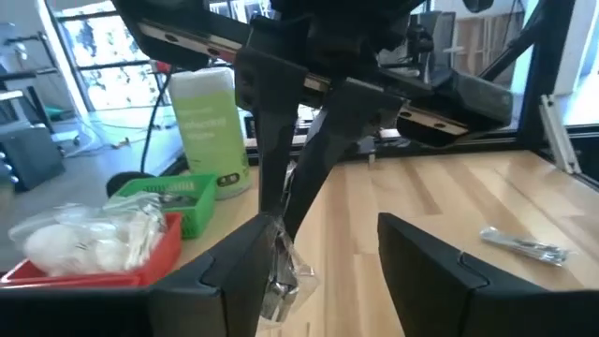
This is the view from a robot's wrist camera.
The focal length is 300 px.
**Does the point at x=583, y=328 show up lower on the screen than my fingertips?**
yes

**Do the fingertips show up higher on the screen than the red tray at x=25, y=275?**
yes

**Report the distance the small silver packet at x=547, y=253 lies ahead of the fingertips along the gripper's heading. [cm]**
18.5 cm

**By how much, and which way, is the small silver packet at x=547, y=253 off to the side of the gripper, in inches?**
right 10.3 in

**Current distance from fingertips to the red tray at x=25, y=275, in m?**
0.381 m

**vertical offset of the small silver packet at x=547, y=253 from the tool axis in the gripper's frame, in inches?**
down 5.6 in

